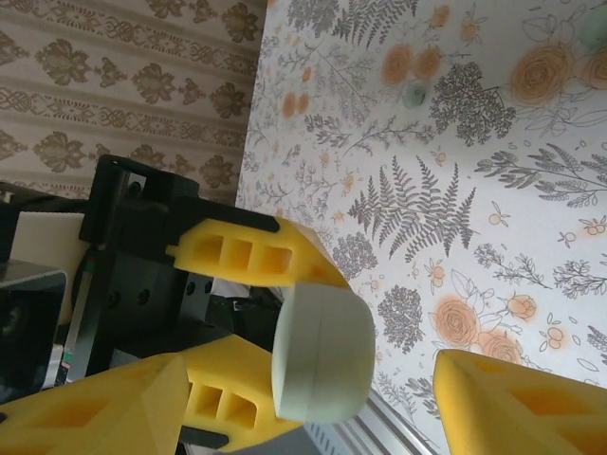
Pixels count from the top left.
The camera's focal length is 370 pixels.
**Relative to the camera, is point x=483, y=54 farther off than point x=209, y=358? Write 1 for yes and 0 for no.**
1

**dist point x=270, y=237 to point x=240, y=308? (in cm) Answer in a sentence.**
The actual distance between point x=270, y=237 and point x=240, y=308 is close to 39.8 centimetres.

**depth of point x=288, y=439
(in cm) Answer in a sentence.**
Point x=288, y=439 lies at roughly 51.7 centimetres from the camera.

**Is point x=240, y=308 nearer to the camera than point x=103, y=184, or the other way round? Answer in a sentence.**
For point x=103, y=184 versus point x=240, y=308, closer to the camera is point x=103, y=184.

**What's the distance from my viewpoint to point x=270, y=237? (in cm) Answer in a sentence.**
Along the camera's viewing axis, point x=270, y=237 is 12.9 centimetres out.

**Camera-to-point x=326, y=274 range? (in cm) Answer in a sentence.**
The distance from the camera to point x=326, y=274 is 12.9 centimetres.

**What is the Euclidean distance between point x=288, y=439 and point x=326, y=274? (in cm) Answer in a sentence.**
The estimated distance from point x=326, y=274 to point x=288, y=439 is 48.0 centimetres.

**Length of the straight line joining point x=103, y=184 and point x=209, y=358? (in cm) Answer in a sentence.**
The 3D distance between point x=103, y=184 and point x=209, y=358 comes to 7.6 centimetres.

